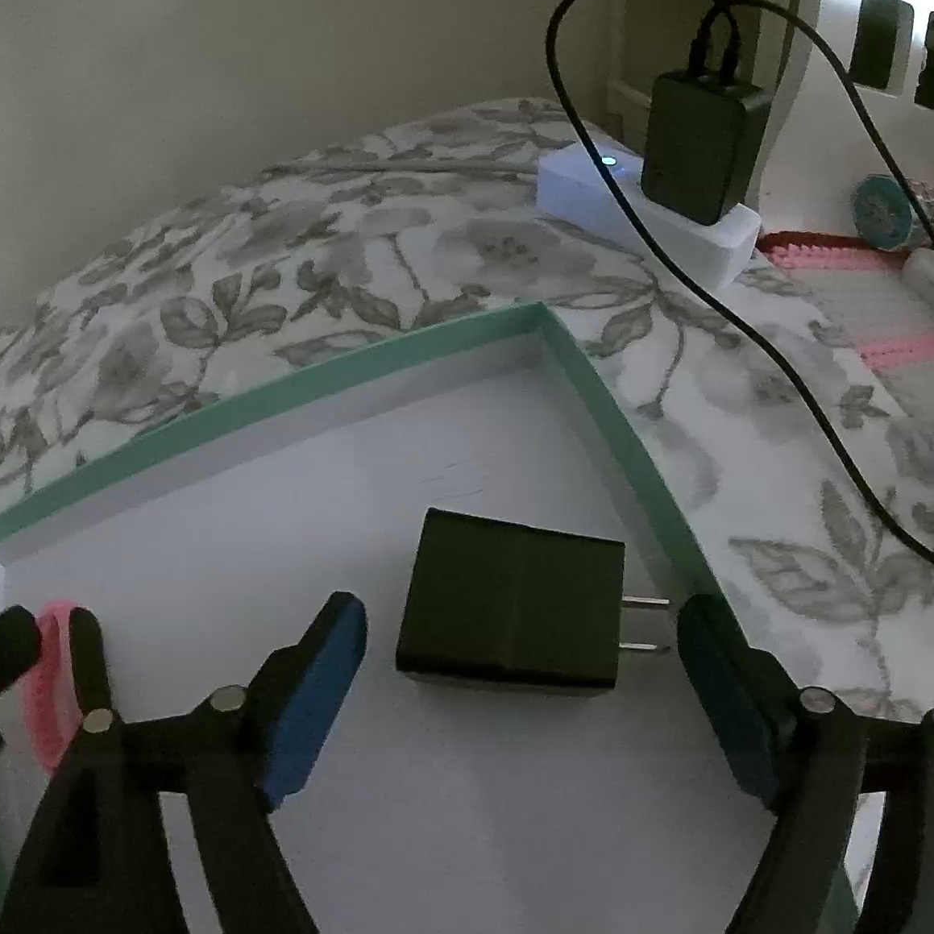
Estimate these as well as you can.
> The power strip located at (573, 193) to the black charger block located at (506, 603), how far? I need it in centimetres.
20.8 cm
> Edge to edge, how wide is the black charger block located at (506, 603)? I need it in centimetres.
5.0 cm
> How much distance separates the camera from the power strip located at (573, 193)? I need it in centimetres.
22.6 cm
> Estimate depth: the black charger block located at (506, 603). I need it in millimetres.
112 mm
